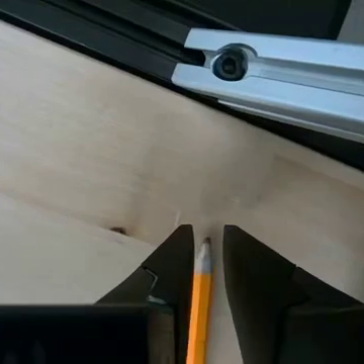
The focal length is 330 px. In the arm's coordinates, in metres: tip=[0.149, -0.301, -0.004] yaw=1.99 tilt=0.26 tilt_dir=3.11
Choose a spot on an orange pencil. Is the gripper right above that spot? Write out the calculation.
Orange pencil: at (199, 303)
Spot straight below the gripper: (208, 233)
Error right in the picture ≈ -0.003 m
Error up in the picture ≈ -0.027 m
Picture right, in the arm's axes = (cos(yaw), sin(yaw)) = (cos(1.99), sin(1.99)) = (-0.407, 0.913)
Picture up, in the arm's axes = (-sin(yaw), cos(yaw)) = (-0.913, -0.407)
Move = error right * picture right + error up * picture up = -0.003 * (-0.407, 0.913) + (-0.027) * (-0.913, -0.407) = (0.026, 0.008) m
New position = tip + move = (0.149, -0.301) + (0.026, 0.008) = (0.175, -0.293) m
Length of the move = sqrt(0.026^2 + 0.008^2) = 0.027 m
Lined up (within 0.02 m)? 0.027 >= 0.02, so no
